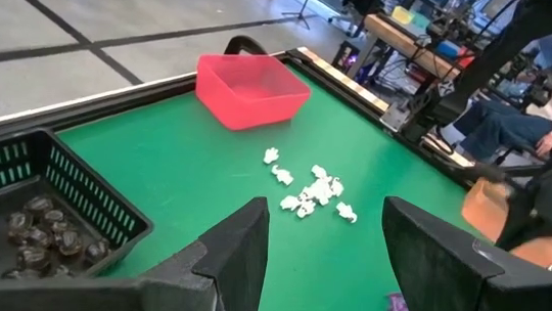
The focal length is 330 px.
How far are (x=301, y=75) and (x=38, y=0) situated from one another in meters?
1.829

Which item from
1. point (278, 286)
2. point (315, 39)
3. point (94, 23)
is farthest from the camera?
point (315, 39)

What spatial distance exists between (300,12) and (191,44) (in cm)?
181.1

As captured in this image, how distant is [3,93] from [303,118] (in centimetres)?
128.2

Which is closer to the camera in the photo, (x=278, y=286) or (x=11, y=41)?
(x=278, y=286)

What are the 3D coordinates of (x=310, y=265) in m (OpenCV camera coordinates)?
(0.044, 0.139, 0.417)

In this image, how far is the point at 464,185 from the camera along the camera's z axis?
770 millimetres

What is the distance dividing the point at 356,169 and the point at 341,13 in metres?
3.394

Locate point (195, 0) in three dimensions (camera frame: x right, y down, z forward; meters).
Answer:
(-0.682, -1.323, 2.858)

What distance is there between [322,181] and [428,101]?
1.175 feet

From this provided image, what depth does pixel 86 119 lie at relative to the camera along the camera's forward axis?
0.451 metres

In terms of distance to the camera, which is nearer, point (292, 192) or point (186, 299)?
point (186, 299)

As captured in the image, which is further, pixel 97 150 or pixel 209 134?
pixel 209 134

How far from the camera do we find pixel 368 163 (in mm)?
682

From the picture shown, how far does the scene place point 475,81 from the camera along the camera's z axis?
0.633 m

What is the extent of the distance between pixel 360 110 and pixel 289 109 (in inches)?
11.27

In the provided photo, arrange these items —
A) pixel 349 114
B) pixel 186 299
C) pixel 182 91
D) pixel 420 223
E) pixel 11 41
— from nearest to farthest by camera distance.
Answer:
pixel 186 299, pixel 420 223, pixel 182 91, pixel 349 114, pixel 11 41

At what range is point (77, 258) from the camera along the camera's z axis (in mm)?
304

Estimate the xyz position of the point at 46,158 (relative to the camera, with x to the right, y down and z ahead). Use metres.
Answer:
(-0.226, 0.003, 0.338)

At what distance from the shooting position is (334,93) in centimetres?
86.3

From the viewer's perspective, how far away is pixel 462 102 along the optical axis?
0.671 meters

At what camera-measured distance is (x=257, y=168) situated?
1.702 ft

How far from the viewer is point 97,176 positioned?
0.313 m
